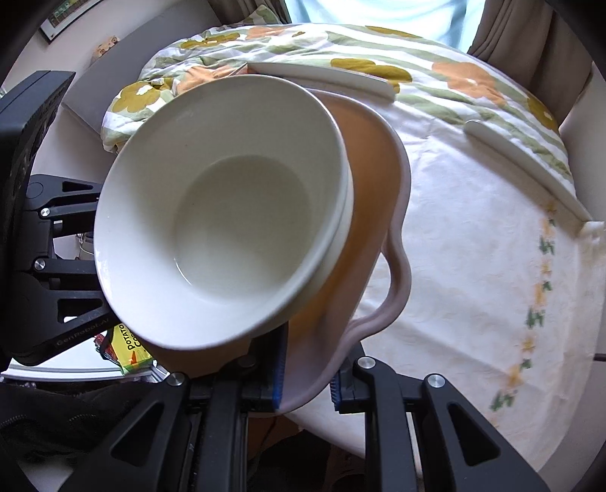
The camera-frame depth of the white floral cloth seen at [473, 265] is 180 mm.
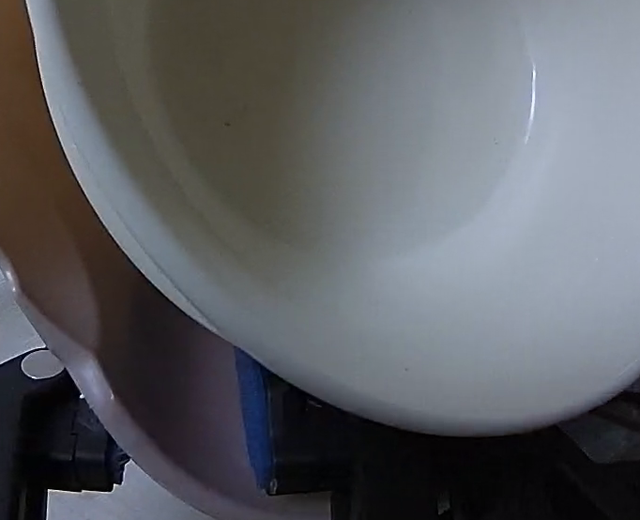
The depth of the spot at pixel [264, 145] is 101 mm.
